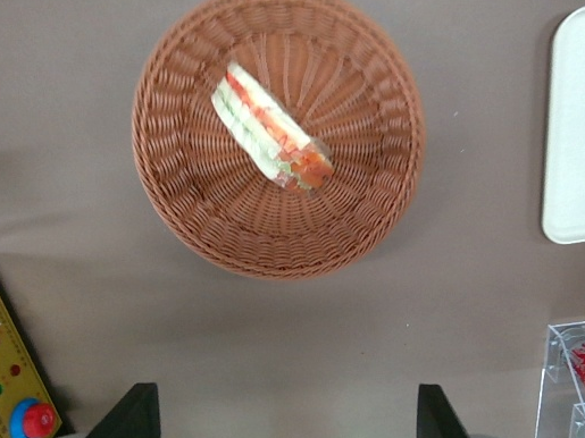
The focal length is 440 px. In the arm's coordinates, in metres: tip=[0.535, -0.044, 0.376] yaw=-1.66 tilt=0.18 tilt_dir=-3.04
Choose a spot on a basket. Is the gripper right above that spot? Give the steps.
Basket: at (340, 76)
Where the gripper would land: (300, 188)
Gap right in the image ≈ 0.045 m
Gap up in the image ≈ 0.119 m
Image right, in the arm's axes = (cos(yaw), sin(yaw)) = (cos(-1.66), sin(-1.66)) = (-0.089, -0.996)
Image up, in the arm's axes = (-sin(yaw), cos(yaw)) = (0.996, -0.089)
Move = gap right × image right + gap up × image up = 0.045 × (-0.089, -0.996) + 0.119 × (0.996, -0.089) = (0.115, -0.055) m
New position = tip + move = (0.535, -0.044) + (0.115, -0.055) = (0.650, -0.099) m
Length of the move = √(0.115² + (-0.055)²) = 0.127 m
Lined up (within 0.02 m)? 0.127 ≥ 0.02, so no
